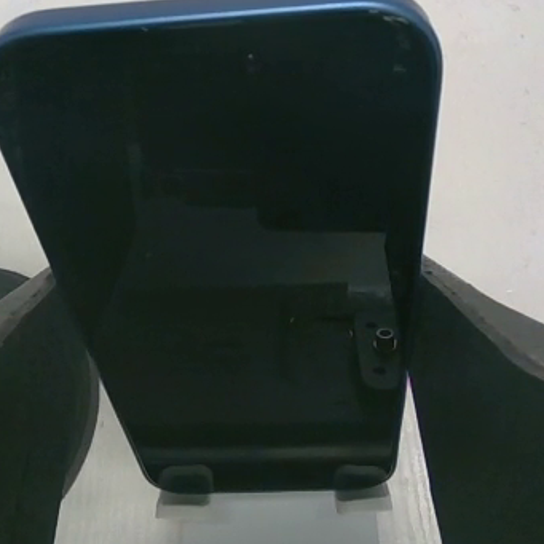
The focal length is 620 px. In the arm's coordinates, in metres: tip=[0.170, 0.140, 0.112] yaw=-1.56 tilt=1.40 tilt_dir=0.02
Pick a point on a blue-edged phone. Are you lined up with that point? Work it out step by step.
Blue-edged phone: pixel (220, 204)
Spot straight below the gripper: (246, 270)
Offset right in the picture ≈ 0.000 m
Offset up in the picture ≈ -0.005 m (as if seen from straight overhead; perspective puts the point's pixel above the landing spot)
Picture right, in the arm's axes = (cos(yaw), sin(yaw)) = (cos(-1.56), sin(-1.56)) = (0.011, -1.000)
Picture up, in the arm's axes = (-sin(yaw), cos(yaw)) = (1.000, 0.011)
Move = offset right × picture right + offset up × picture up = 0.000 × (0.011, -1.000) + (-0.005) × (1.000, 0.011) = (-0.005, 0.000) m
Target = tip + move = (0.170, 0.140) + (-0.005, 0.000) = (0.165, 0.140) m
Length of the move = √((-0.005)² + 0.000²) = 0.005 m
Lined up (within 0.02 m)? 0.005 < 0.02, so yes
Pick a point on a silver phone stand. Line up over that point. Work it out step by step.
Silver phone stand: pixel (267, 532)
Spot straight below the gripper: (246, 270)
Offset right in the picture ≈ -0.005 m (as if seen from straight overhead; perspective puts the point's pixel right of the landing spot)
Offset up in the picture ≈ -0.054 m
Picture right, in the arm's axes = (cos(yaw), sin(yaw)) = (cos(-1.56), sin(-1.56)) = (0.011, -1.000)
Picture up, in the arm's axes = (-sin(yaw), cos(yaw)) = (1.000, 0.011)
Move = offset right × picture right + offset up × picture up = -0.005 × (0.011, -1.000) + (-0.054) × (1.000, 0.011) = (-0.054, 0.004) m
Target = tip + move = (0.170, 0.140) + (-0.054, 0.004) = (0.116, 0.144) m
Length of the move = √((-0.054)² + 0.004²) = 0.054 m
Lined up before moving (within 0.02 m)? 0.054 ≥ 0.02, so no
